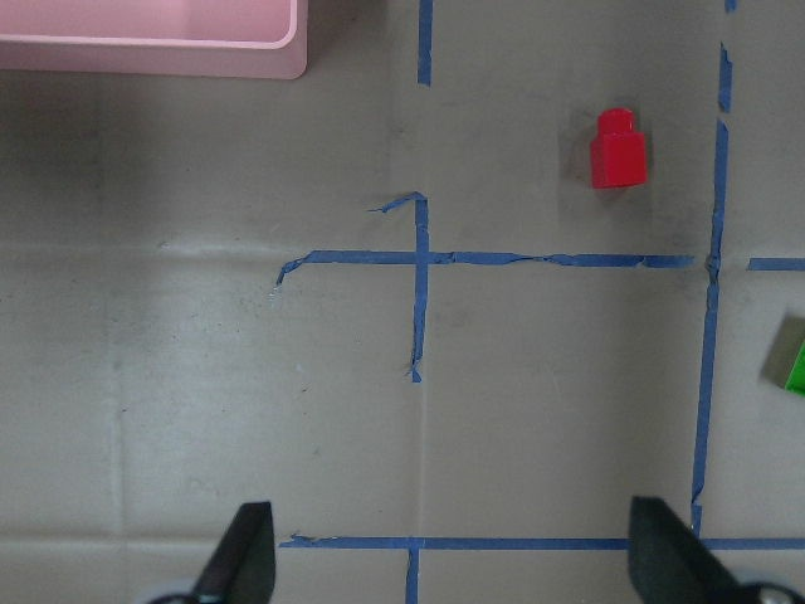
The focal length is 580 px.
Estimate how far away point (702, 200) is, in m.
0.471
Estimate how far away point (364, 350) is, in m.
0.479
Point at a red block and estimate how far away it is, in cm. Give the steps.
Pixel: (618, 149)
Edge pixels: (616, 108), (620, 188)
Span in the image = √((620 - 616)² + (188 - 108)²) = 80 px
Physical span ≈ 6.0 cm
Distance = focal length × physical span / span in the image = 580 × 6.0 / 80 = 43.5 cm
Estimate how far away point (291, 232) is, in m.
0.467
